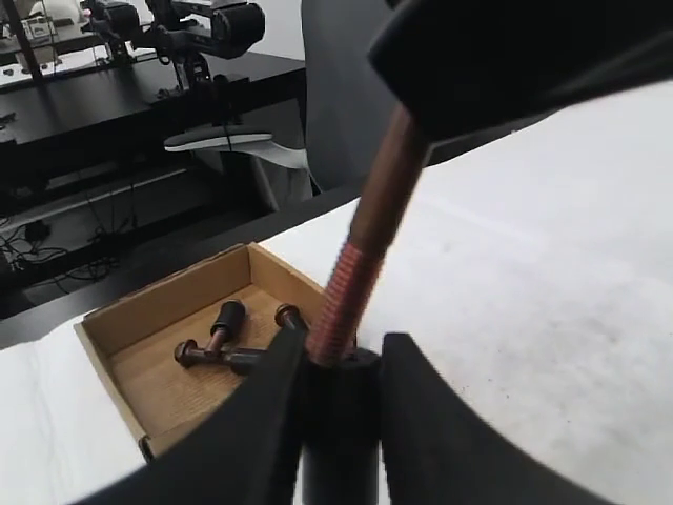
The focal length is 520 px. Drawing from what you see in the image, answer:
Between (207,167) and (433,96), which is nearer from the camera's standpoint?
(433,96)

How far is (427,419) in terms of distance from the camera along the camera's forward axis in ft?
0.26

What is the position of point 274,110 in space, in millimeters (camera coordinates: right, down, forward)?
(-170, -323, 1410)

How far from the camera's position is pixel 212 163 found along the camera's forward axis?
257.4cm

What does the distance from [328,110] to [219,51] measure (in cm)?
26.0

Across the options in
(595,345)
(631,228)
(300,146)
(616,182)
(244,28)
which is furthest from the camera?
(300,146)

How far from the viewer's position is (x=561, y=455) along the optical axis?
0.29 m

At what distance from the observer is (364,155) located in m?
1.08

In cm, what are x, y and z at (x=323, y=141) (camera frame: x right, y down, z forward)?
(-3.3, -20.5, 120.2)

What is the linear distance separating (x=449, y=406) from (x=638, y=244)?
0.44 m

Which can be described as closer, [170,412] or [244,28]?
[170,412]

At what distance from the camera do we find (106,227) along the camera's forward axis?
2.35 meters

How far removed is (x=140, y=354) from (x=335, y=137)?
0.82 m

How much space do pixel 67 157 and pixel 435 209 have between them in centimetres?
93.9

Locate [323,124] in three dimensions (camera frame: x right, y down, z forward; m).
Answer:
(-0.032, -0.241, 1.186)

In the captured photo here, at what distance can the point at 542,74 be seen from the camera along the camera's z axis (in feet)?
0.24

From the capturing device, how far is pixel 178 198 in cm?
247.3

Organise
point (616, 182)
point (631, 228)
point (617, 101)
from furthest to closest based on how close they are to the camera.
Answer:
point (617, 101)
point (616, 182)
point (631, 228)

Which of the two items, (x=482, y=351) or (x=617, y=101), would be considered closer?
(x=482, y=351)

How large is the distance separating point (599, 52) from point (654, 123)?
733mm

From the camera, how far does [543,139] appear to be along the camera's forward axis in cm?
69.7

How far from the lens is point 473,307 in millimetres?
409

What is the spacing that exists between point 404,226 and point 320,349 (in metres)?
0.44
